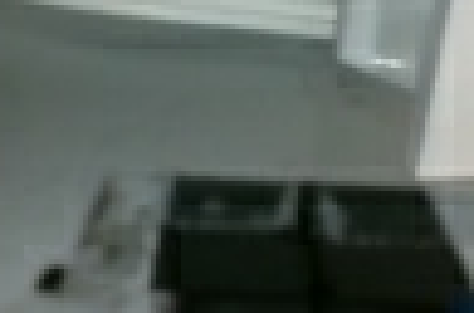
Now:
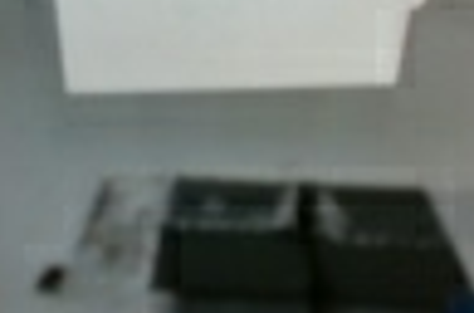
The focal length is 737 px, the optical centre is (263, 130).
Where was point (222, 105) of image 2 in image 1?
[470, 186]
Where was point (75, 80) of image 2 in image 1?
[426, 167]
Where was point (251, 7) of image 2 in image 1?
out of view
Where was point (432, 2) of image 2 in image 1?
out of view
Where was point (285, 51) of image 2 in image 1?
out of view
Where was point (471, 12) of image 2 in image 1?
out of view
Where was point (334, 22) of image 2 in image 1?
out of view
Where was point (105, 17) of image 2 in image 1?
[463, 112]
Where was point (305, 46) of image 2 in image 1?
out of view
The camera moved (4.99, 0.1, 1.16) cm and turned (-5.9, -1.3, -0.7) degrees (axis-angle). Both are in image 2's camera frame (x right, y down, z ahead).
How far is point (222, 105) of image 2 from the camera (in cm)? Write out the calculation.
Match in image 1: (470, 186)
Lens distortion: small
With the camera's turn undone = (470, 186) rotated by (5.9, 1.3, 0.7) degrees = (487, 113)
Disparity in x = 487 - 222 = 265 px
Pixels from centre = 487 - 263 = 224 px
Depth = (focal length * move right - pixels from centre * move ahead) / disparity = (737 * 4.99 - 224 * 1.16) / 265 = (3677.63 - 259.84) / 265 = 3417.79 / 265 = 12.9 cm
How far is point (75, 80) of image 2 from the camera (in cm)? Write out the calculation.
Match in image 1: (426, 167)
Lens distortion: small
With the camera's turn undone = (426, 167) rotated by (5.9, 1.3, 0.7) degrees = (444, 93)
Disparity in x = 444 - 75 = 369 px
Pixels from centre = 444 - 263 = 181 px
Depth = (focal length * move right - pixels from centre * move ahead) / disparity = (737 * 4.99 - 181 * 1.16) / 369 = (3677.63 - 209.96) / 369 = 3467.67 / 369 = 9.4 cm
